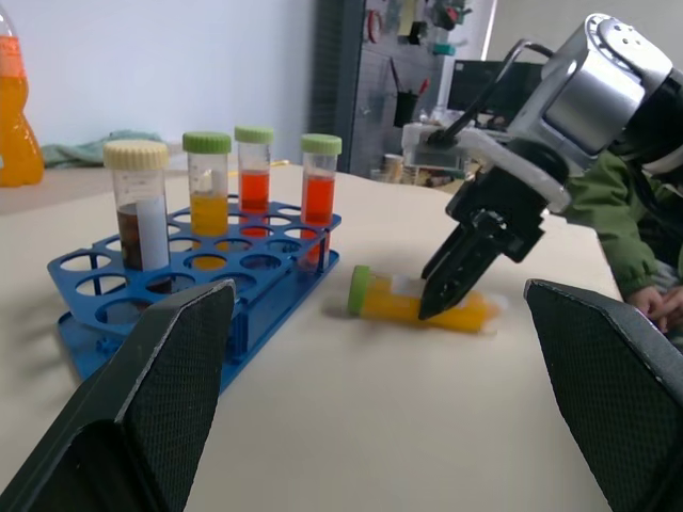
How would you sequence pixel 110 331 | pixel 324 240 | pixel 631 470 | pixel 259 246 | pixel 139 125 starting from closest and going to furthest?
pixel 631 470 < pixel 110 331 < pixel 259 246 < pixel 324 240 < pixel 139 125

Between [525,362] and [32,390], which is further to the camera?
[525,362]

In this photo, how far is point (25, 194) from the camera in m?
0.514

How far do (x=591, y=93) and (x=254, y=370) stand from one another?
263 mm

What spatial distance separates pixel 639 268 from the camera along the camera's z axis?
2.892ft

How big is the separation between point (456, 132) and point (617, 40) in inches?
4.73

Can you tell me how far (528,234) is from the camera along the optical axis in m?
0.280

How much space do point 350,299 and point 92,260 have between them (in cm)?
18.2

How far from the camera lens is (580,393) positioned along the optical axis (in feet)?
0.258

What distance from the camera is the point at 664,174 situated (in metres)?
0.305

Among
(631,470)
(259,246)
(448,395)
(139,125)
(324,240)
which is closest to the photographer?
(631,470)

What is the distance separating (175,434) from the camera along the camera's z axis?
0.069 meters

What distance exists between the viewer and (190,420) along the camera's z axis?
0.074 meters

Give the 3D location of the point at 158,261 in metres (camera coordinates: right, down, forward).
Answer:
(-0.114, 0.003, 0.258)

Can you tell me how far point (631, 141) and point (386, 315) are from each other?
21.7cm

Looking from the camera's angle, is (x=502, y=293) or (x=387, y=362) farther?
(x=502, y=293)

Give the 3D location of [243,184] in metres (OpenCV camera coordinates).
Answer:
(-0.090, -0.067, 0.379)

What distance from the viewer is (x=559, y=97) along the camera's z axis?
10.13 inches

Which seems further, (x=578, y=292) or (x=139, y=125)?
(x=139, y=125)

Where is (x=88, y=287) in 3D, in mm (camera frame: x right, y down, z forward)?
(-161, 19, 262)

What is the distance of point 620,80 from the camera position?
0.253 m

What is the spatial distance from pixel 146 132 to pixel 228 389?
72.8 centimetres
